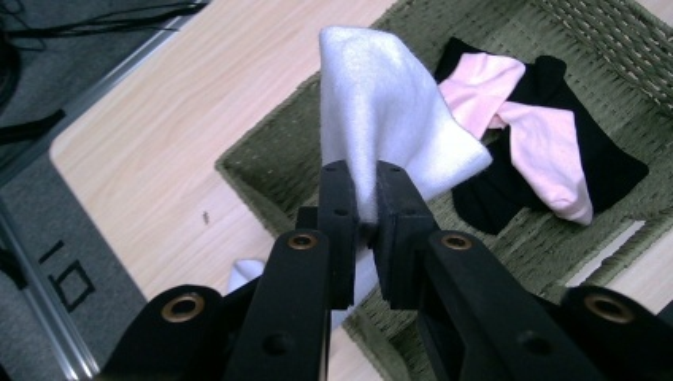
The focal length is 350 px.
What's the z-distance of the spot at (x=13, y=259) from the camera?

112.1 cm

Where along the depth axis is the spot at (x=27, y=65), counting from the camera?

125.3 cm

Tell me whether the spot at (x=30, y=291) is closer to the camera than the spot at (x=588, y=280). Reply YES or NO.

NO

